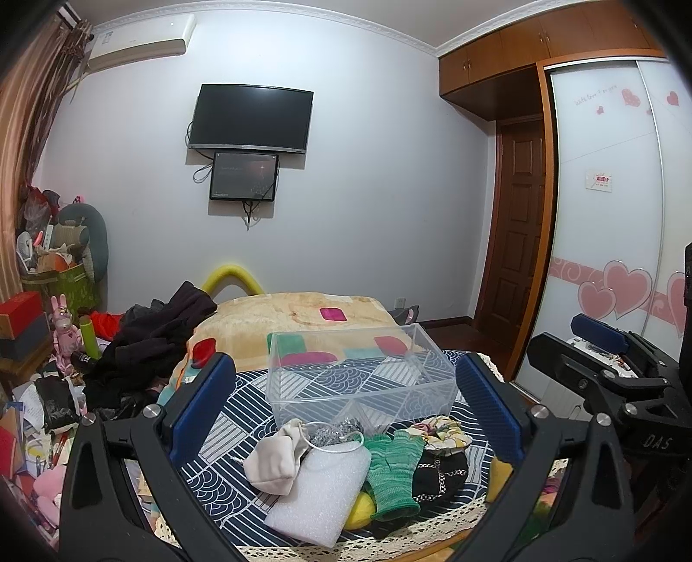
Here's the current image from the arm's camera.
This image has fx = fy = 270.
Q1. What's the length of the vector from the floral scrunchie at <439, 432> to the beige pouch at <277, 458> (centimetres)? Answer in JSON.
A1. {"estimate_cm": 20.9}

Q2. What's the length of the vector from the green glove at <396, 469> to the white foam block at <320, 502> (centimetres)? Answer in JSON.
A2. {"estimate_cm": 8.3}

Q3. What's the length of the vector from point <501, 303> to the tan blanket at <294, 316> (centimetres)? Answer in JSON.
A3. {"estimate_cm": 191.8}

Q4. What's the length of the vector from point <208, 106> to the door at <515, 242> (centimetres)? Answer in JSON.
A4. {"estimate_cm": 243.6}

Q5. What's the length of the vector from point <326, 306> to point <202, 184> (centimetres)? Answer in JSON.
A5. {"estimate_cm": 109.4}

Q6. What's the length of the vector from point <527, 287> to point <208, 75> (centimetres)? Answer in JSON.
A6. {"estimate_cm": 275.5}

